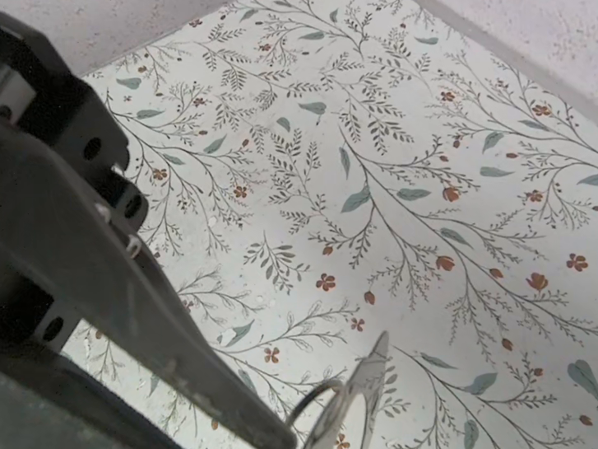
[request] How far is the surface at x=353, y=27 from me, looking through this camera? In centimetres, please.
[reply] Maybe 69.6 cm.
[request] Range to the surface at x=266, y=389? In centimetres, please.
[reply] 43.6 cm, roughly.
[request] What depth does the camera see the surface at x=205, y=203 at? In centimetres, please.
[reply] 54.2 cm from the camera.
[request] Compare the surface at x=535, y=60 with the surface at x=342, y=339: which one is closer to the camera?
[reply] The surface at x=342, y=339 is nearer.
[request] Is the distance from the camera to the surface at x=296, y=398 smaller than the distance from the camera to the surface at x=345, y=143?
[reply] Yes
